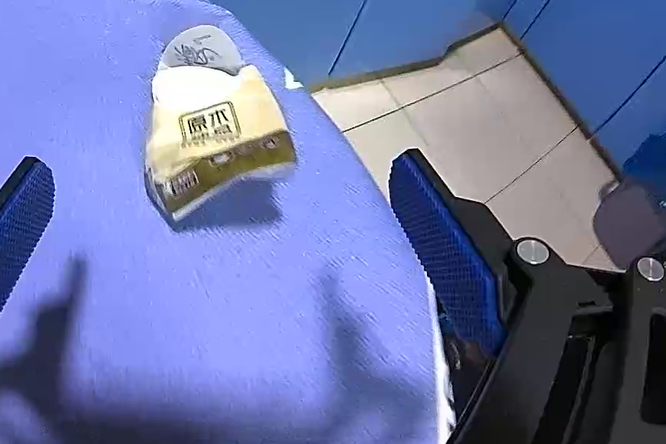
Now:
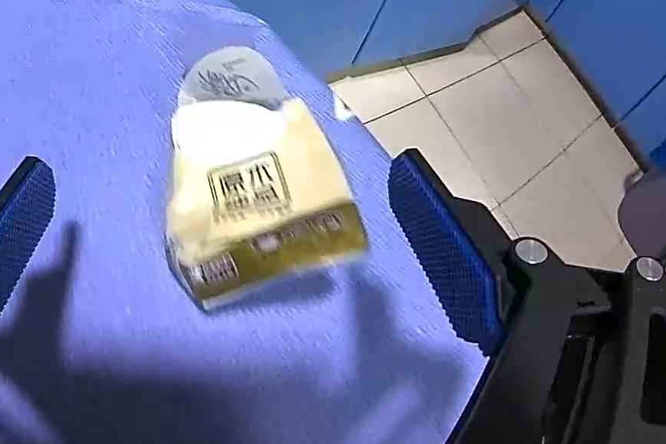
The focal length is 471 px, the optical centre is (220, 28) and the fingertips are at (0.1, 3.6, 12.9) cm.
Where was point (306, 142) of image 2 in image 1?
[256, 95]
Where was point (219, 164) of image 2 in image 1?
[188, 111]
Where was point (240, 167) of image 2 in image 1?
[204, 112]
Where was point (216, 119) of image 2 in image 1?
[186, 79]
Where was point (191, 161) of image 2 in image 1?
[166, 110]
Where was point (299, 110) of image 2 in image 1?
[253, 74]
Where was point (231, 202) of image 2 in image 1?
[195, 136]
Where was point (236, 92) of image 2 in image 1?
[203, 61]
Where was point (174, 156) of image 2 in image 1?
[154, 108]
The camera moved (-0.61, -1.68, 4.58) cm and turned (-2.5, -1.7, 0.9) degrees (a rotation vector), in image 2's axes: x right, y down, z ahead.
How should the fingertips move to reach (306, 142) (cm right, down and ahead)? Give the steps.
Same point in image 1: (256, 95)
Lens distortion: small
Without the rotation = (256, 95) rotated by (2.5, 1.7, -0.9) degrees = (271, 74)
Disparity in y = 74 - 142 = -68 px
Pixels from centre = 74 - 28 = 46 px
Depth = (focal length * move down - pixels from centre * move ahead) / disparity = (471 * (-1.68) - 46 * 4.58) / (-68) = (-791.28 - 210.68) / (-68) = -1001.96 / (-68) = 14.7 cm
Right of the camera: about 2.8 cm
Down from the camera: about 3.7 cm
From the fingertips = (right, down, depth) - fingertips = (2.8, 3.7, 14.7) - (0.1, 3.6, 12.9) = (2.7, 0.1, 1.8) cm
If I closed now, would that point be between the fingertips? no
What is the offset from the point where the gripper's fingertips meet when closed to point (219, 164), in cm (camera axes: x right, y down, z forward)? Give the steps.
Same point in image 1: (188, 111)
Lens distortion: small
Without the rotation = (188, 111) rotated by (2.5, 1.7, -0.9) degrees = (203, 90)
Disparity in y = 90 - 164 = -74 px
Pixels from centre = 90 - 28 = 62 px
Depth = (focal length * move down - pixels from centre * move ahead) / disparity = (471 * (-1.68) - 62 * 4.58) / (-74) = (-791.28 - 283.96) / (-74) = -1075.24 / (-74) = 14.5 cm
Right of the camera = (x - centre x) * depth / focal length = (219 - 220) * 14.5 / 471 = 0.0 cm
Down from the camera = (y - centre y) * depth / focal length = (164 - 28) * 14.5 / 471 = 4.2 cm
From the fingertips = (right, down, depth) - fingertips = (0.0, 4.2, 14.5) - (0.1, 3.6, 12.9) = (-0.1, 0.6, 1.6) cm
If I closed now, would that point be between the fingertips? maybe
